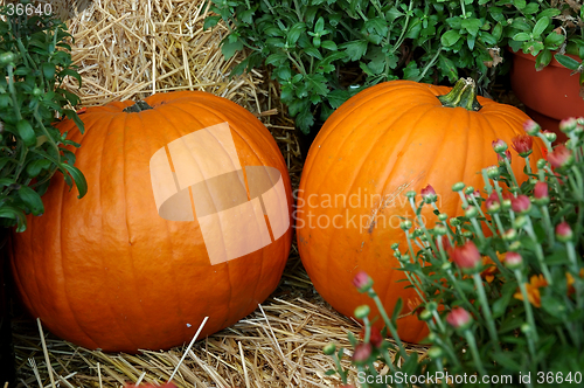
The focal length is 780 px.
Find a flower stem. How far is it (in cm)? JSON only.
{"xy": [528, 313], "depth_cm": 65.6}
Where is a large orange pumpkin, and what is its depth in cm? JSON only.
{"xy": [159, 224], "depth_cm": 99.2}
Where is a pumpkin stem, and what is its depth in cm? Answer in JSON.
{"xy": [461, 96], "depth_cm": 105.4}
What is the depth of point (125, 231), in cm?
98.6
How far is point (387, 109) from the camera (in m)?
1.054
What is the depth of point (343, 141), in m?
1.061
